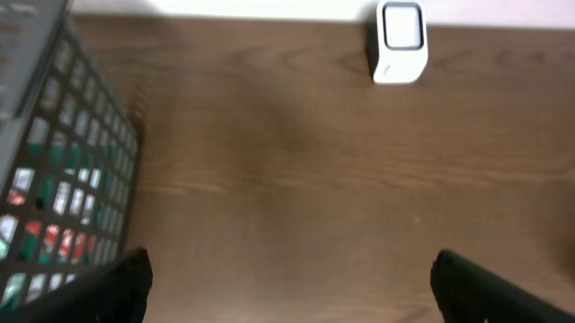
The distance from the fingertips to the grey plastic lattice basket at [68, 140] is 10 inches.
